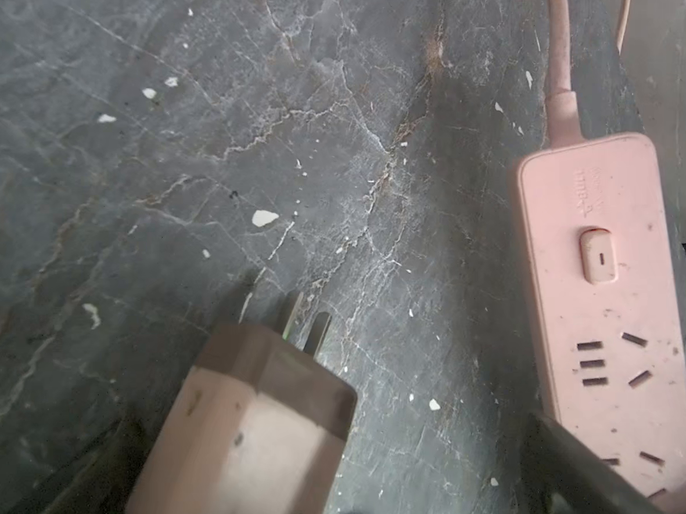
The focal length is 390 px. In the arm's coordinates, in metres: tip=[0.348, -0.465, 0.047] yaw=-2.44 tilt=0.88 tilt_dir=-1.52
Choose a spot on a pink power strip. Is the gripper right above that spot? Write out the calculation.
Pink power strip: at (589, 203)
Spot straight below the gripper: (329, 441)
Error right in the picture ~ 0.083 m
Error up in the picture ~ 0.061 m
Picture right, in the arm's axes = (cos(yaw), sin(yaw)) = (cos(-2.44), sin(-2.44)) = (-0.764, -0.645)
Picture up, in the arm's axes = (-sin(yaw), cos(yaw)) = (0.645, -0.764)
Move = error right * picture right + error up * picture up = 0.083 * (-0.764, -0.645) + 0.061 * (0.645, -0.764) = (-0.024, -0.100) m
Target = tip + move = (0.348, -0.465) + (-0.024, -0.100) = (0.324, -0.565) m
Distance to move = sqrt((-0.024)**2 + (-0.100)**2) = 0.103 m
Lined up (within 0.02 m)? 0.103 >= 0.02, so no
